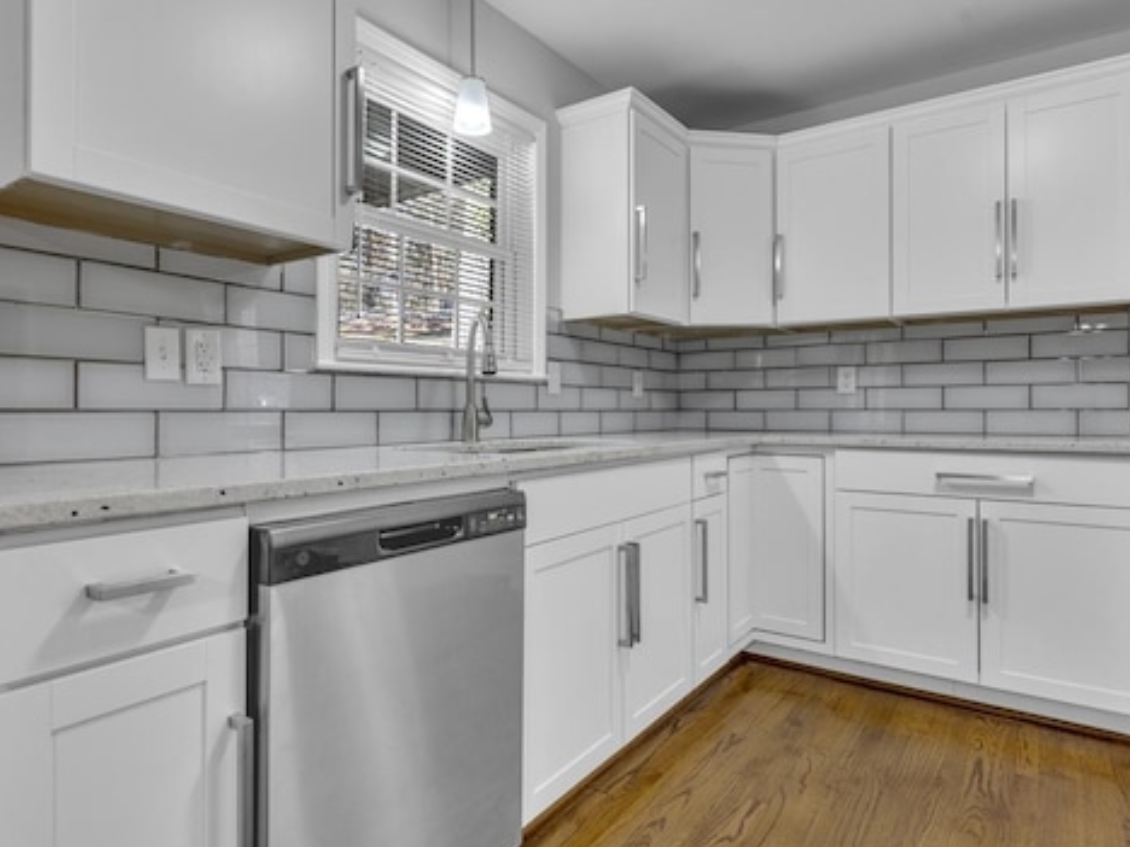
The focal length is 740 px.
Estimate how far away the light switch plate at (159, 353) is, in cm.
158.3
